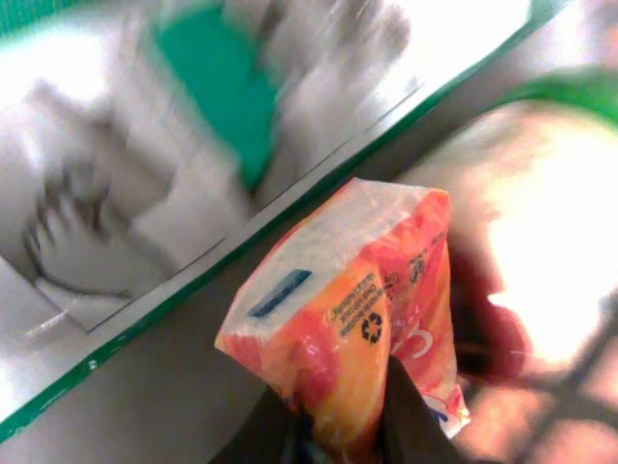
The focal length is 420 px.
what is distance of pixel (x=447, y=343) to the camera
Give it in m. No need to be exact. 0.11 m
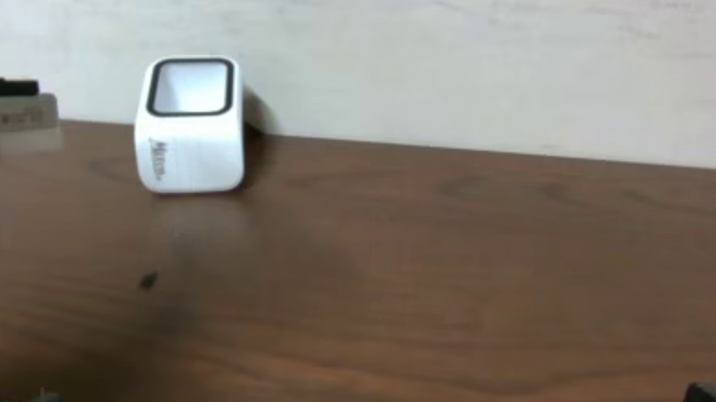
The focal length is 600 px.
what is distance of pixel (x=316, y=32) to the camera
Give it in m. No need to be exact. 0.57 m
